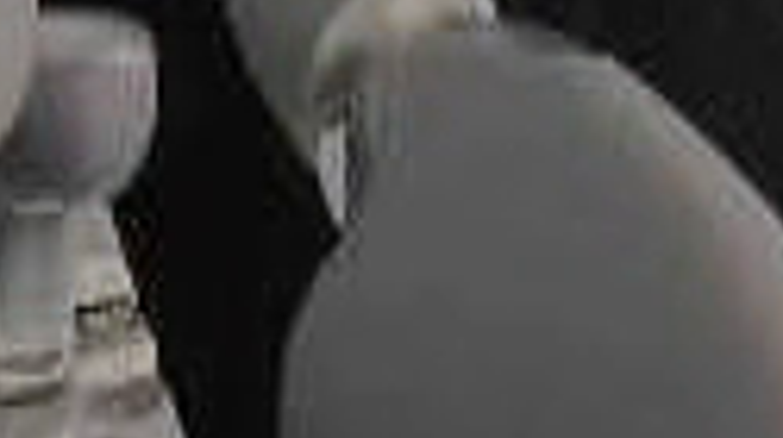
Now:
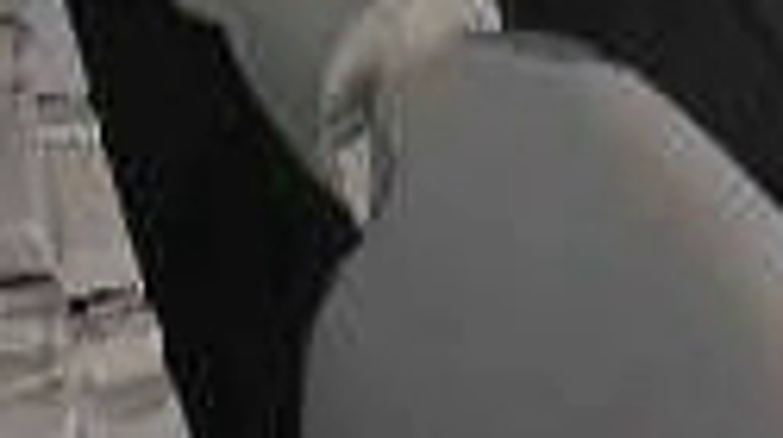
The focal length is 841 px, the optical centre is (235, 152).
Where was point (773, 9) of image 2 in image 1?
out of view
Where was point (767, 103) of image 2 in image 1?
out of view
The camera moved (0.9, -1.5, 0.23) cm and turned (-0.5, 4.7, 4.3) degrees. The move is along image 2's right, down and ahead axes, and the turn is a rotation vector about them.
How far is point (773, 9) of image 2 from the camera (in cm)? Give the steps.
Same point in image 1: out of view, so can't triangulate
Depth ≈ 109.9 cm
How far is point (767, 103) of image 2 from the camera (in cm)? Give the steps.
Same point in image 1: out of view, so can't triangulate
Depth ≈ 104.5 cm
